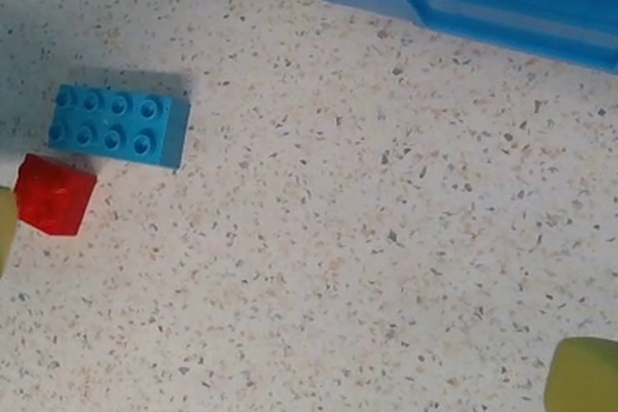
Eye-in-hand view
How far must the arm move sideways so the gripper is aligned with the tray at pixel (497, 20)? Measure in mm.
88 right
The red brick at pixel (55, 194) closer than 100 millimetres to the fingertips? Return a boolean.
False
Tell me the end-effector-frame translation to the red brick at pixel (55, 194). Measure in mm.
86 left, 92 down, 194 forward
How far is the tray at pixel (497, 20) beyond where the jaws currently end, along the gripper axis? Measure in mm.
146
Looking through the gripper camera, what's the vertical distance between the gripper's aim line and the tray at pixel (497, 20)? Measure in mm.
7 up
